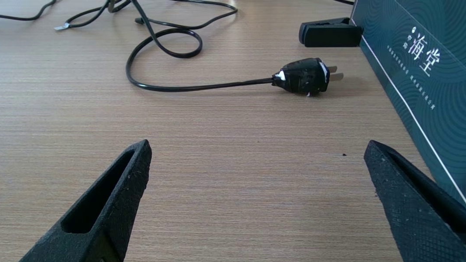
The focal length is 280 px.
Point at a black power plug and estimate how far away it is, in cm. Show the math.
Pixel: (303, 76)
Endpoints: (304, 59), (310, 95)
Apparent size = √((310 - 304)² + (95 - 59)²) = 36 px
Real size ≈ 2.9 cm
Depth = focal length × real size / apparent size = 280 × 2.9 / 36 = 22.6 cm
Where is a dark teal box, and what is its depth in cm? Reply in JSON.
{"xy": [437, 42], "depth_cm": 17.4}
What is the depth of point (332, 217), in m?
0.15
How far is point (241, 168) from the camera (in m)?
0.18
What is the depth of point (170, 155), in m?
0.19
